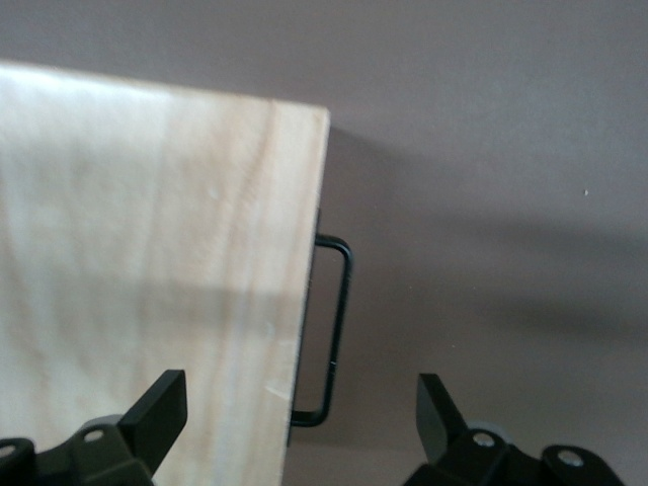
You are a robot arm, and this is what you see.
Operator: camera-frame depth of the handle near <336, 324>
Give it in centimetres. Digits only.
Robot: 32.0
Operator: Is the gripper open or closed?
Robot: It's open.
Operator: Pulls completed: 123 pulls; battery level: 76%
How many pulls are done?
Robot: 123 pulls have been completed.
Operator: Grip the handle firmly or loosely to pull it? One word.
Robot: Firmly
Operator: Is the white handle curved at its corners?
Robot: Yes, but it's black.
